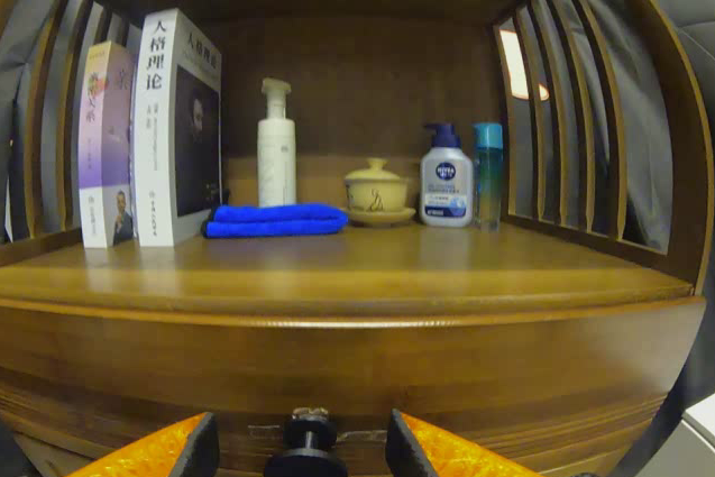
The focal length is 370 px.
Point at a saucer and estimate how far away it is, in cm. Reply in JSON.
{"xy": [381, 218], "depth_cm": 38.4}
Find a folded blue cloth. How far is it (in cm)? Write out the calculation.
Location: (275, 219)
Edge pixels: (205, 222), (347, 218)
Apparent size = √((347 - 205)² + (222 - 218)²) = 142 px
True size ≈ 13.5 cm
Depth = focal length × true size / apparent size = 370 × 13.5 / 142 = 35.2 cm
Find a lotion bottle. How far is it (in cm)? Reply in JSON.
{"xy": [446, 176], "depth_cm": 38.8}
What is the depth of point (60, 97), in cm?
27.7
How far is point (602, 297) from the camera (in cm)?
15.6
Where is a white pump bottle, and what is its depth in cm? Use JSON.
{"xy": [276, 145], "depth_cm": 38.1}
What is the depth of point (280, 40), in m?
0.435
